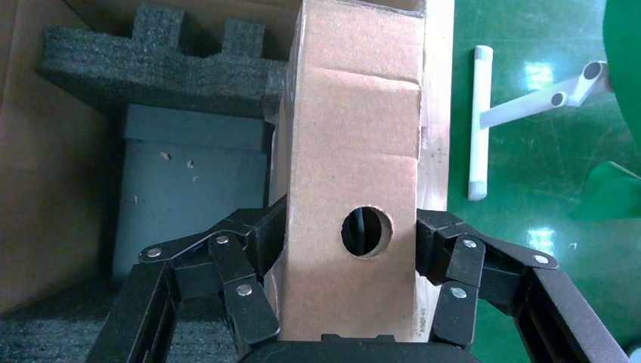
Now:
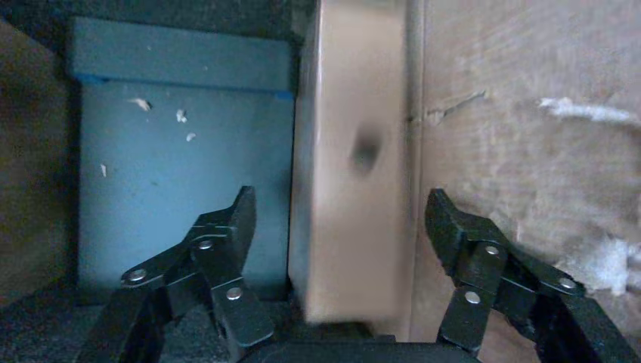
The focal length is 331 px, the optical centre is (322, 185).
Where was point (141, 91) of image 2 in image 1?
[164, 148]
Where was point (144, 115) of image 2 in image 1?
[165, 163]
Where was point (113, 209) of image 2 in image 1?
[140, 226]
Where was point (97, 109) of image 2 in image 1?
[135, 159]
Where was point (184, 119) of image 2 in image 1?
[191, 167]
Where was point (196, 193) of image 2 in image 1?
[196, 217]
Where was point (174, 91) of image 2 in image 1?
[187, 148]
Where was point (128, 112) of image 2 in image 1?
[155, 161]
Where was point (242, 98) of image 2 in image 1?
[231, 154]
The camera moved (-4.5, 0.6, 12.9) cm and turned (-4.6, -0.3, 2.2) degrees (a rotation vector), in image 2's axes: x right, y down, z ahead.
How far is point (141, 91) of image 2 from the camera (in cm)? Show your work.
Same point in image 1: (164, 148)
Lens distortion: small
Without the rotation = (164, 148) rotated by (4.6, 0.3, -2.2) degrees = (162, 127)
Shift in y = 127 − 91 = 36 px
Pixels from centre = 127 − 185 = -58 px
Depth = (focal length × move down − pixels from centre × move ahead) / shift = (331 × 0.6 − (-58) × 12.9) / 36 = (198.6 − (-748.2)) / 36 = 946.8 / 36 = 26.3 cm
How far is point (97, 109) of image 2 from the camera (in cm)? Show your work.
Same point in image 1: (135, 159)
Lens distortion: small
Without the rotation = (135, 159) rotated by (4.6, 0.3, -2.2) degrees = (134, 139)
Shift in x = 134 − 97 = 37 px
Pixels from centre = 134 − 322 = -188 px
Depth = (focal length × move right − pixels from centre × move ahead) / shift = (331 × (-4.5) − (-188) × 12.9) / 37 = (-1489.5 − (-2425.2)) / 37 = 935.7 / 37 = 25.3 cm
